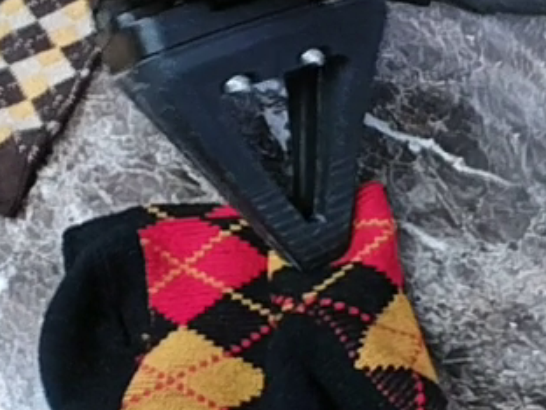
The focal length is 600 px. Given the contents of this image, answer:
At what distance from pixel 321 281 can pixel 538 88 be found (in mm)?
126

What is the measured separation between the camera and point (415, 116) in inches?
8.64

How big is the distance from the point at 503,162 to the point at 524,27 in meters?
0.073

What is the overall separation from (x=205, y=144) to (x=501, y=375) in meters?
0.114

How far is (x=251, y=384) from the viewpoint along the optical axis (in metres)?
0.168

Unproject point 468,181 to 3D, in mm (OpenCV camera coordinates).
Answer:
(69, -9, 205)

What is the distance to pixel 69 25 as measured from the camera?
0.255 meters

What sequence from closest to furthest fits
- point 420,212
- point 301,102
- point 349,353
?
1. point 349,353
2. point 301,102
3. point 420,212

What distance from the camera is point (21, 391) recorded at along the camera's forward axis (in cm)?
18.6

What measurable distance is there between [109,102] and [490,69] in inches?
6.09

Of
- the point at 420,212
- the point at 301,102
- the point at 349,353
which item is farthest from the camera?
the point at 420,212

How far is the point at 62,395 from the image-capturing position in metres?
0.162

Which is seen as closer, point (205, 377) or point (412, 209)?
point (205, 377)

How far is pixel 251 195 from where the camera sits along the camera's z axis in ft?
0.518

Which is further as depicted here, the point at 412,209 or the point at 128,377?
the point at 412,209

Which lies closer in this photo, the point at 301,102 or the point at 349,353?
the point at 349,353

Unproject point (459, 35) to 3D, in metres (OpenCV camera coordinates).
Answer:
(0.076, -0.072, 0.236)

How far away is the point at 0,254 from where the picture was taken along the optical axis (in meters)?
0.211

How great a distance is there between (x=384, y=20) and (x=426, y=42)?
92 mm

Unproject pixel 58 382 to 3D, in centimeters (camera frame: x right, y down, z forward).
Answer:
(-6.3, 5.0, 16.2)

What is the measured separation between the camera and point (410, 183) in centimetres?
20.7

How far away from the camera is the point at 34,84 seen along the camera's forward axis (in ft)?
0.787

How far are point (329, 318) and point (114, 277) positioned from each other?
0.230ft
